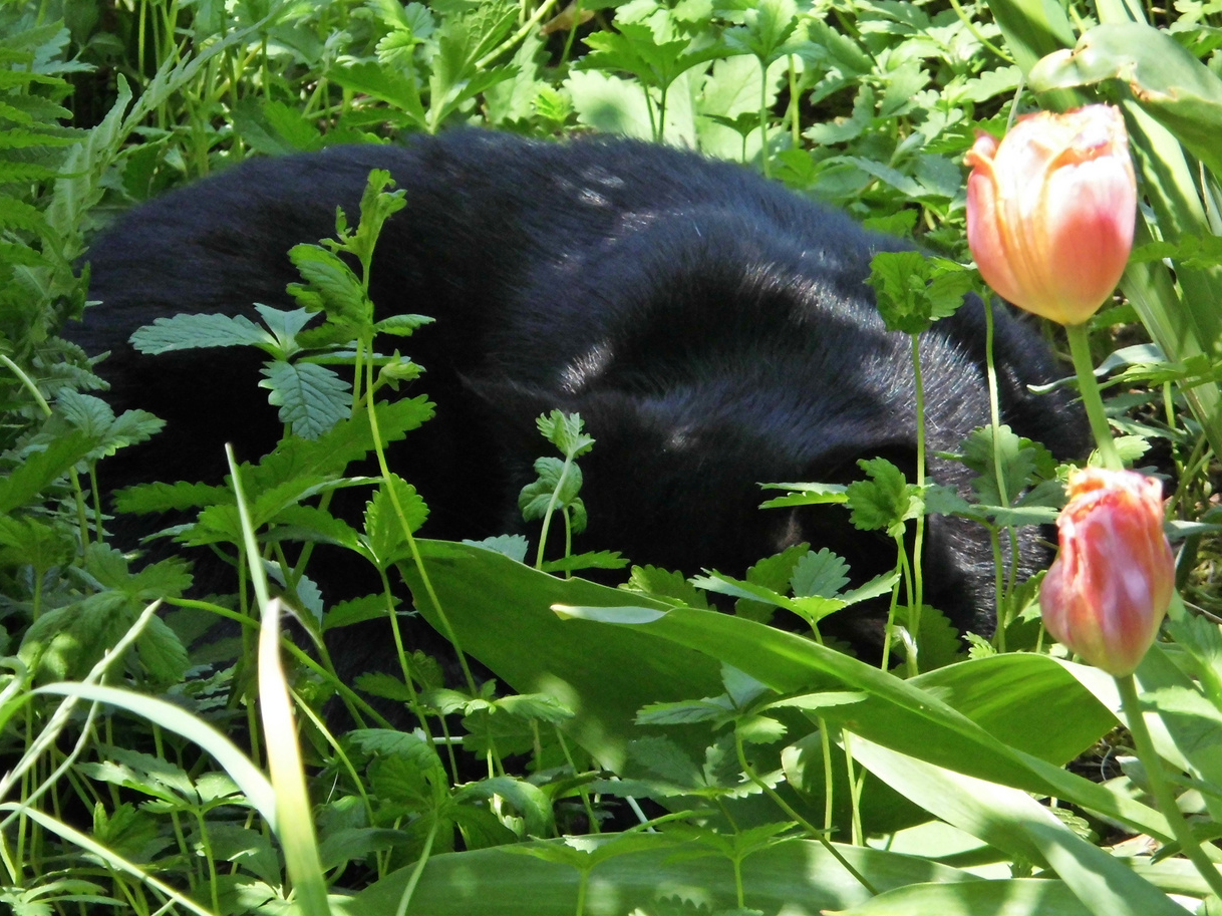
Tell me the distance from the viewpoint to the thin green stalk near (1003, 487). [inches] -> 30.8 inches.
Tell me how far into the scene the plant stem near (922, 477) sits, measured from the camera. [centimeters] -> 79.6 centimeters.
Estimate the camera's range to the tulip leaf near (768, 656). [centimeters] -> 70.3 centimeters.
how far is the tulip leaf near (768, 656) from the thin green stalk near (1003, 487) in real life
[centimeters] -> 13.0 centimeters.
